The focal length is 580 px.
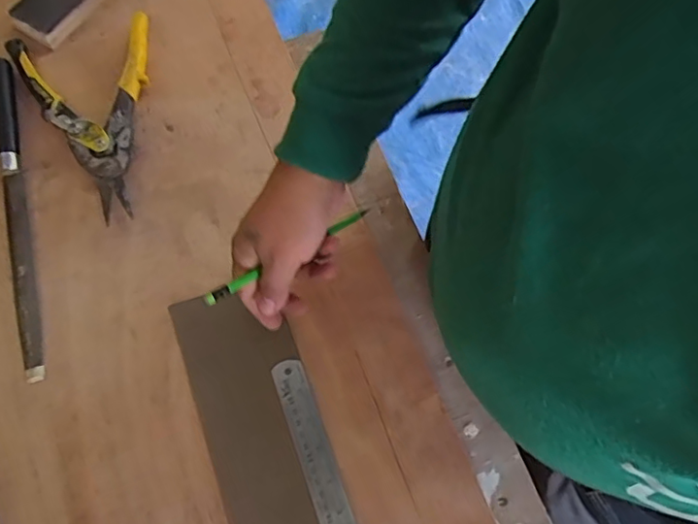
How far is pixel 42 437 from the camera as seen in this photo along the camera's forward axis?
1.554ft

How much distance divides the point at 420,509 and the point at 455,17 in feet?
1.236

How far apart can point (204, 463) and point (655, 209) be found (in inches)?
15.55

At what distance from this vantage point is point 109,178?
0.545 meters

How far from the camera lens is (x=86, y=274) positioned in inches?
20.67

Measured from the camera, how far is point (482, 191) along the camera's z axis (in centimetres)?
31.1

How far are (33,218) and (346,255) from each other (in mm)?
301

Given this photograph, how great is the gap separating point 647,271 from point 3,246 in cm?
52.6

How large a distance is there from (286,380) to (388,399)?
0.297 feet

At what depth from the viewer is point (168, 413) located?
19.19 inches

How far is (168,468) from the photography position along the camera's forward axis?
474 millimetres

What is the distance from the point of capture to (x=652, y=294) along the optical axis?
9.17 inches

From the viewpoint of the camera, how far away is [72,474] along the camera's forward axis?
0.466m

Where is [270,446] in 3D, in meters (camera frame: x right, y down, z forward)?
(-0.068, 0.159, 0.494)

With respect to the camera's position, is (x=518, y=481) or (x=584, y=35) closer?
(x=584, y=35)

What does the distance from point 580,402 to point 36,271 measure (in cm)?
46.8

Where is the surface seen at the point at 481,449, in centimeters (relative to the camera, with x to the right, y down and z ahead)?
(11.5, 16.4, 50.8)

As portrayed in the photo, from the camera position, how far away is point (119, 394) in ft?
1.608

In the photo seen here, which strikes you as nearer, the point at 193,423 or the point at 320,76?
the point at 320,76

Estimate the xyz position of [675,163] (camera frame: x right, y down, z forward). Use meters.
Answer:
(0.112, -0.034, 0.207)

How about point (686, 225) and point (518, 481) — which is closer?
point (686, 225)

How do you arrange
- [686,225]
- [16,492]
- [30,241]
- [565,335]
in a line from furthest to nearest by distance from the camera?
[30,241]
[16,492]
[565,335]
[686,225]

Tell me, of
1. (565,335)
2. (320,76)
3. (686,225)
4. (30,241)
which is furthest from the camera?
(30,241)
